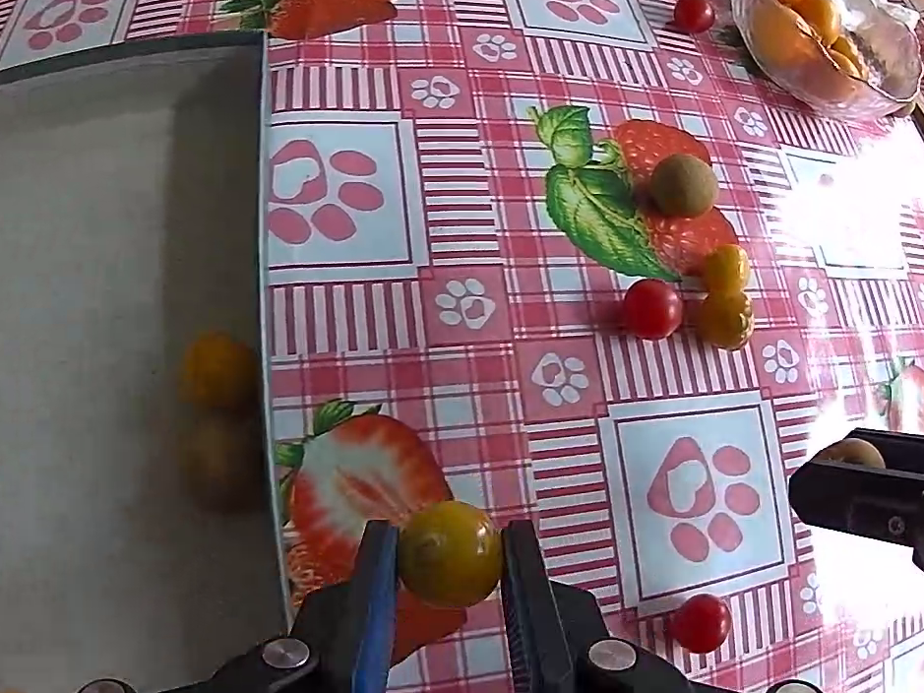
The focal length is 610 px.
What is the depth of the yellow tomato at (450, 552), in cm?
11.9
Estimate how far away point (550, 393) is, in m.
0.201
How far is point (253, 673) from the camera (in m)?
0.073
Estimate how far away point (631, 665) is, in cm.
7.5
